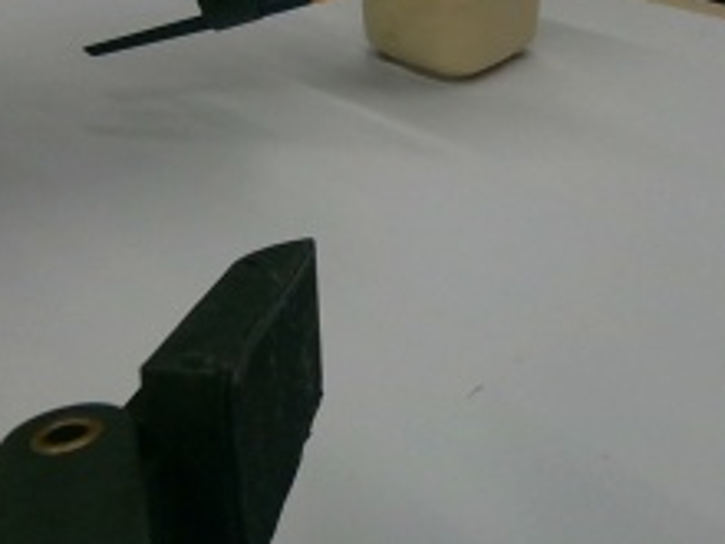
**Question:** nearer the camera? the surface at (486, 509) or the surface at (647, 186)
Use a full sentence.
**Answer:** Looking at the surface at (486, 509) and the surface at (647, 186), the camera sits closer to the surface at (486, 509).

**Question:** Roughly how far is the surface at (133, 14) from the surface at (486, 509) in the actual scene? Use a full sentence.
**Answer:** The surface at (486, 509) lies at a distance from the surface at (133, 14) of about 41.0 cm.

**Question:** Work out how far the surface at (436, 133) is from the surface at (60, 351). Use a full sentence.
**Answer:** Going straight from the surface at (436, 133) to the surface at (60, 351) covers 18.6 cm.

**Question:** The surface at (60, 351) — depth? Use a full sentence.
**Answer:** Measured from the camera, the surface at (60, 351) is 23.8 cm away.

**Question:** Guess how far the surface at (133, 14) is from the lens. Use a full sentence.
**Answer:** From where the picture was taken, the surface at (133, 14) is about 47.6 cm away.

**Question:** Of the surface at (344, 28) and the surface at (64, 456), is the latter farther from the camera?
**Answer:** no

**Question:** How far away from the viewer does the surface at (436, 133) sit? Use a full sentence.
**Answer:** By my estimate, the surface at (436, 133) is 33.8 cm from the camera.

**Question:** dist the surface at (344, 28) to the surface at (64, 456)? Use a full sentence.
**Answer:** The Euclidean distance from the surface at (344, 28) to the surface at (64, 456) measures 41.8 cm.

